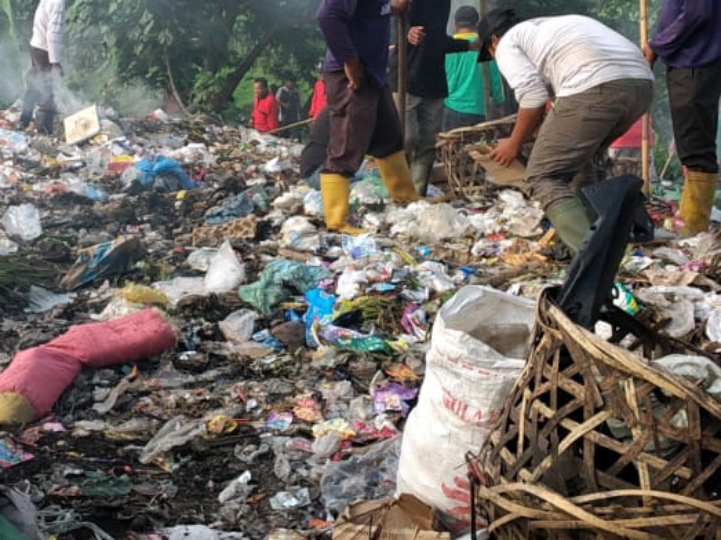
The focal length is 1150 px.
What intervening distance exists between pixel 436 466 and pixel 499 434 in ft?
1.07

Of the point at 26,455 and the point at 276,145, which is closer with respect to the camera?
the point at 26,455

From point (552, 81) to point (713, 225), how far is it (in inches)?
57.0

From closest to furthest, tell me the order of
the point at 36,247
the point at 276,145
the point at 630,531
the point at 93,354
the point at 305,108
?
1. the point at 630,531
2. the point at 93,354
3. the point at 36,247
4. the point at 276,145
5. the point at 305,108

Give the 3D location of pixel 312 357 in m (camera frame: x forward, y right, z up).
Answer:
(4.73, -0.20, -0.36)

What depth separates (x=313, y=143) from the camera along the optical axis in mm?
7209

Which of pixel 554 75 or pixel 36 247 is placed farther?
pixel 36 247

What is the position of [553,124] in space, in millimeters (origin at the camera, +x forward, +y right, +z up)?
(4952, 821, 624)

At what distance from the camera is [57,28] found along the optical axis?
10722mm

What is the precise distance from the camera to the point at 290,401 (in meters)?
4.31

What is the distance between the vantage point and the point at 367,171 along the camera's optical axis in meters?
7.61

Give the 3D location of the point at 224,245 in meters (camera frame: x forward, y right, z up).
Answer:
(6.06, -0.72, 0.13)

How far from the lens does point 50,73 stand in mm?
10952

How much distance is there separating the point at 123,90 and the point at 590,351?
52.9ft

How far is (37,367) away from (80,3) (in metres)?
14.2

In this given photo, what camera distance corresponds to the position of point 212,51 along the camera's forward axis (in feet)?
60.7

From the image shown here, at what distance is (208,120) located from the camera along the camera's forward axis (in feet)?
44.0

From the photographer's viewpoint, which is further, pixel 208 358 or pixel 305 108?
pixel 305 108

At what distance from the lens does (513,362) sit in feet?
9.16

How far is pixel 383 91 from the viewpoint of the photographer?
20.2ft

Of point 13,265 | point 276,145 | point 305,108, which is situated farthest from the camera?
point 305,108

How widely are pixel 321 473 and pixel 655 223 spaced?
11.0ft

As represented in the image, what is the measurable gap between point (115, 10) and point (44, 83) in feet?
21.5
